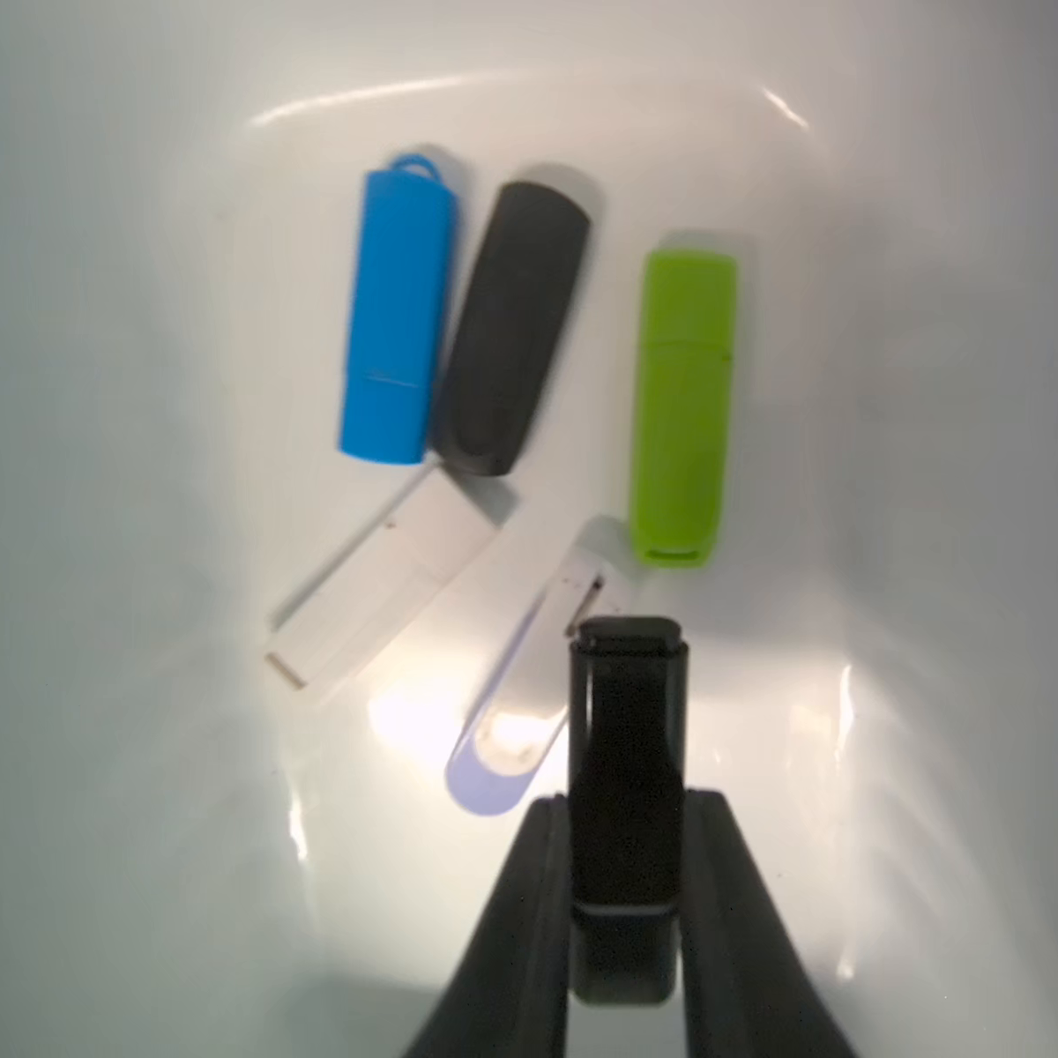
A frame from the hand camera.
- Next, the distance between the black USB flash drive at (627,724) and the blue drive at (398,311).
a) 5 in
b) 3 in
- b) 3 in
- Width of the blue drive at (398,311) greater than 1.5 in?
a) Yes
b) No
- b) No
- How far off is the black USB flash drive at (627,724) from whoever took this picture?
a) 6 in
b) 1 in
c) 2 in
d) 3 in
- d) 3 in
